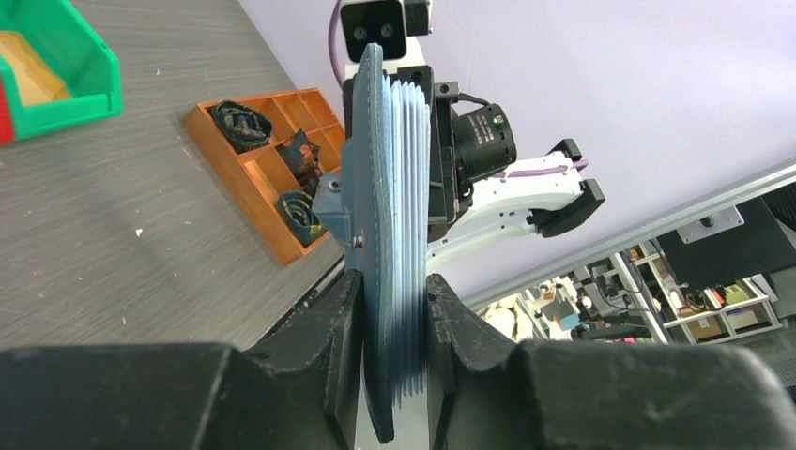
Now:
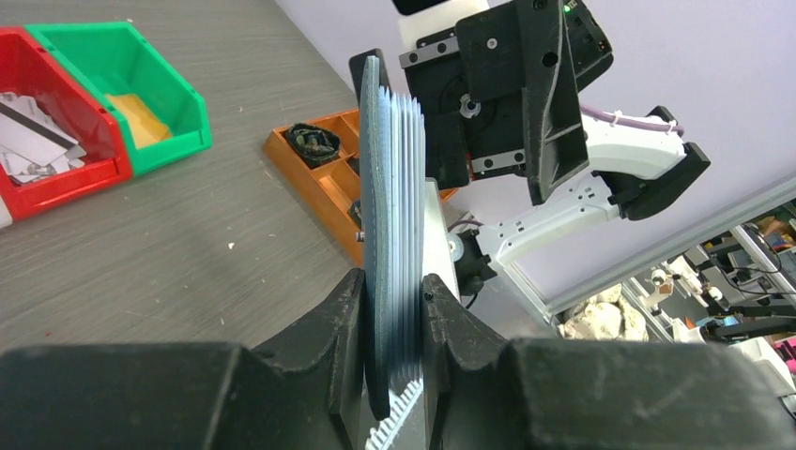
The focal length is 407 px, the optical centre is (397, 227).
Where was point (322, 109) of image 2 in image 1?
[251, 85]
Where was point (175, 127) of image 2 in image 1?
[73, 83]
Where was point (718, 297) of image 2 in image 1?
[588, 306]
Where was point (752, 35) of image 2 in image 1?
[650, 93]
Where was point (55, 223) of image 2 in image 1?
out of view
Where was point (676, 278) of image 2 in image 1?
[558, 287]
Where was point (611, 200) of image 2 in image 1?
[529, 219]
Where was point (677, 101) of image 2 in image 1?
[587, 138]
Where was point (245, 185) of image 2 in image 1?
[159, 162]
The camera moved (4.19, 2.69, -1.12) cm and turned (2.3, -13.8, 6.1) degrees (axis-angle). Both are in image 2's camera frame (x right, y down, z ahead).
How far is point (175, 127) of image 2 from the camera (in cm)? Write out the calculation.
Same point in image 1: (73, 83)
Lens distortion: small
Without the rotation = (73, 83) rotated by (-2.3, 13.8, -6.1) degrees = (202, 145)
Parallax in x = 202 − 175 = 27 px
Pixels from centre = 202 − 397 = -195 px
Depth = (focal length × move right − pixels from centre × move ahead) ÷ parallax = (407 × 4.19 − (-195) × (-1.12)) ÷ 27 = (1705.33 − 218.4) ÷ 27 = 1486.93 ÷ 27 = 55.1 cm
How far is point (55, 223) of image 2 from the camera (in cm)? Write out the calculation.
Same point in image 1: out of view, so can't triangulate
Depth ≈ 41.6 cm
